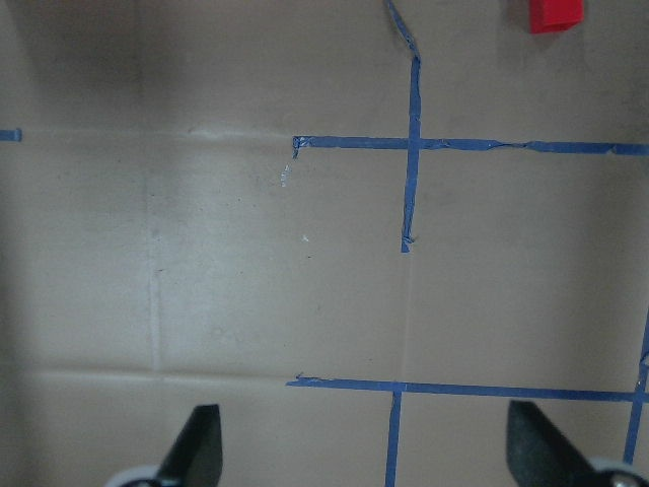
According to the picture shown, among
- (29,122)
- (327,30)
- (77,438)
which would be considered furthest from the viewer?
(77,438)

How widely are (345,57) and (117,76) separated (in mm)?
211

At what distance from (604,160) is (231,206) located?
34.7 cm

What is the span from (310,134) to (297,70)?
5.7 cm

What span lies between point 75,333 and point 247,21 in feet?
1.154

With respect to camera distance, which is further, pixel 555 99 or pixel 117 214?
pixel 117 214

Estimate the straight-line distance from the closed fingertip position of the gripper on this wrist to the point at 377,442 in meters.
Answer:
0.365

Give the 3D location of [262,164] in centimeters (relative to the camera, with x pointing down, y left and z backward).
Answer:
(-7.4, 6.1, -44.3)

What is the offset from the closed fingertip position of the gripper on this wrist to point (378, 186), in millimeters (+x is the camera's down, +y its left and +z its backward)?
(-111, -37, -281)

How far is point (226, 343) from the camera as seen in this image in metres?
0.479

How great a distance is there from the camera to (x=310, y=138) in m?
0.436

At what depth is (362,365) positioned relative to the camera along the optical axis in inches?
18.72

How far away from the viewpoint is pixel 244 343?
477 millimetres

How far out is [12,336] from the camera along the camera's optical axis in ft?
1.605

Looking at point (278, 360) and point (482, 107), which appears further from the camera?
point (278, 360)

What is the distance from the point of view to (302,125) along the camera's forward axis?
43.4 centimetres

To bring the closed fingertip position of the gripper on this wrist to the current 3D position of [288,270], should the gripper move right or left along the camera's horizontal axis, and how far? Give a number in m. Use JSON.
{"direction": "left", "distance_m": 0.049}

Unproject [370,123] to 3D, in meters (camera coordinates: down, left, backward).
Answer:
(-0.110, -0.040, -0.431)

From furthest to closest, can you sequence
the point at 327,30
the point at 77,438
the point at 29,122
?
the point at 77,438
the point at 29,122
the point at 327,30

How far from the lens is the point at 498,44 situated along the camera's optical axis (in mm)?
413

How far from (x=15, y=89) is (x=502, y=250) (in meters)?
0.483

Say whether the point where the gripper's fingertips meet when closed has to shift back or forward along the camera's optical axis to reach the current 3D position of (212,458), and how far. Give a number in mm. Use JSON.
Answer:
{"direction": "back", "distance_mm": 24}

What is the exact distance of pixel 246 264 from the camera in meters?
0.462

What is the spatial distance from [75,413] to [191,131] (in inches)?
12.81

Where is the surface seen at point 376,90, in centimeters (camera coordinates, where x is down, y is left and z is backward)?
(-13.8, -4.5, -42.5)

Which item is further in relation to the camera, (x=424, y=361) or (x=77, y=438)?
(x=77, y=438)

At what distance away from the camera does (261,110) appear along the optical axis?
17.07 inches
